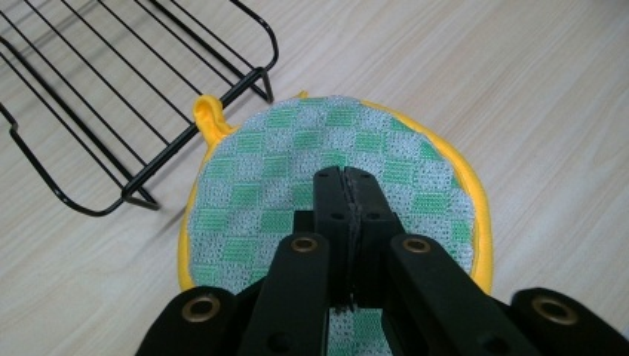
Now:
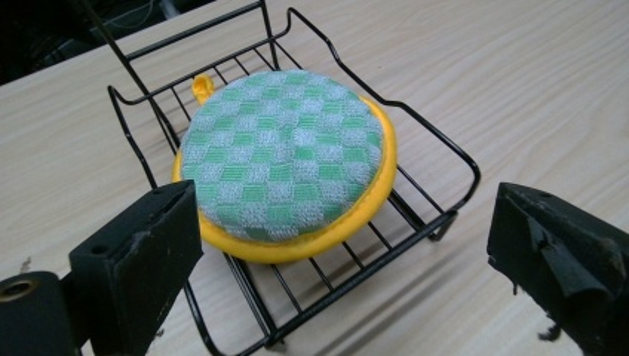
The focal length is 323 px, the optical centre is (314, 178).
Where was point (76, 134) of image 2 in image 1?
out of view
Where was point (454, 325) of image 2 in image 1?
hidden
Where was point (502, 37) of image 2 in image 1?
out of view
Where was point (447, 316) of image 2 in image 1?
hidden
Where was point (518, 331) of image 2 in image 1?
hidden
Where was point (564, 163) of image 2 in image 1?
[375, 20]
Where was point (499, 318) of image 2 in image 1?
hidden
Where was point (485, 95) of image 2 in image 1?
out of view
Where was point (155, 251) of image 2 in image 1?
on the gripper
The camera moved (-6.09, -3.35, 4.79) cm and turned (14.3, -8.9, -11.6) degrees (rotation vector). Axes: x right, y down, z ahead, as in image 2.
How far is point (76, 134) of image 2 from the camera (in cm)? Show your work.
In image 1: out of view, so can't triangulate
Depth by eye: about 26.7 cm
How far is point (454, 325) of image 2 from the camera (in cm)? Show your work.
In image 1: hidden, so can't triangulate
Depth by eye: about 16.8 cm
